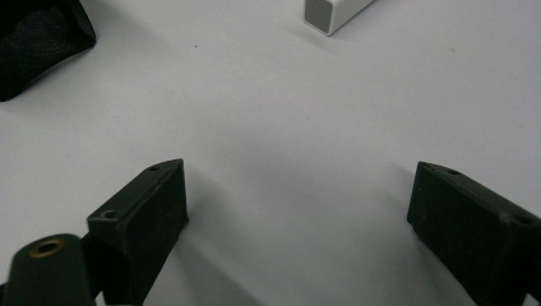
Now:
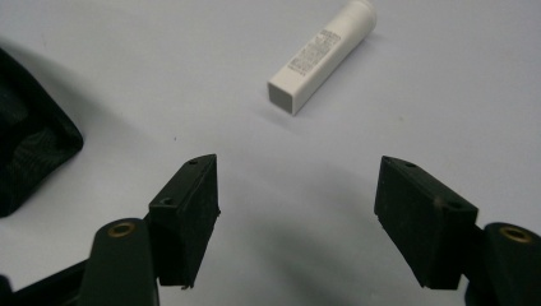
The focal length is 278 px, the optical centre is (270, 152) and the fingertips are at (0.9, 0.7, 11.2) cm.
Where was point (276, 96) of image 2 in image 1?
[313, 6]
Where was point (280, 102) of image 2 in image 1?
[315, 19]
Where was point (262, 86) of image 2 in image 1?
[298, 4]
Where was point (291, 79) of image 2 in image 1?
out of view
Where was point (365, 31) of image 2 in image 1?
out of view
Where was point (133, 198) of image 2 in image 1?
[143, 101]
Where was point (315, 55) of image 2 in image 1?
out of view
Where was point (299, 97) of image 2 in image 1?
[339, 10]
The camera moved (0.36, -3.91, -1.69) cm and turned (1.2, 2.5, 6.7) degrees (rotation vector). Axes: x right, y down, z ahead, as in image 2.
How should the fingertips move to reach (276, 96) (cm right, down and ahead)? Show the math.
Match in image 1: (313, 6)
Lens distortion: small
Without the rotation = (313, 6) rotated by (-1.2, -2.5, -6.7) degrees = (284, 11)
Shift in y = 11 - 96 = -85 px
Pixels from centre = 11 - 152 = -141 px
Depth = (focal length × move down - pixels from centre × move ahead) / shift = (278 × (-3.91) - (-141) × (-1.69)) / (-85) = (-1086.98 - 238.29) / (-85) = -1325.27 / (-85) = 15.6 cm
Right of the camera = (x - centre x) × depth / focal length = (276 - 270) × 15.6 / 278 = 0.3 cm
Down from the camera = (y - centre y) × depth / focal length = (96 - 152) × 15.6 / 278 = -3.1 cm
From the fingertips = (right, down, depth) - fingertips = (0.3, -3.1, 15.6) - (0.9, 0.7, 11.2) = (-0.6, -3.8, 4.4) cm
If I closed now, would that point be between the fingertips? no
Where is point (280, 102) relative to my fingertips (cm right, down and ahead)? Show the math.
Match in image 1: (315, 19)
Lens distortion: small
Without the rotation = (315, 19) rotated by (-1.2, -2.5, -6.7) degrees = (287, 23)
Shift in y = 23 - 102 = -79 px
Pixels from centre = 23 - 152 = -129 px
Depth = (focal length × move down - pixels from centre × move ahead) / shift = (278 × (-3.91) - (-129) × (-1.69)) / (-79) = (-1086.98 - 218.01) / (-79) = -1304.99 / (-79) = 16.5 cm
Right of the camera = (x - centre x) × depth / focal length = (280 - 270) × 16.5 / 278 = 0.6 cm
Down from the camera = (y - centre y) × depth / focal length = (102 - 152) × 16.5 / 278 = -3.0 cm
From the fingertips = (right, down, depth) - fingertips = (0.6, -3.0, 16.5) - (0.9, 0.7, 11.2) = (-0.3, -3.7, 5.3) cm
If I closed now, would that point be between the fingertips? no
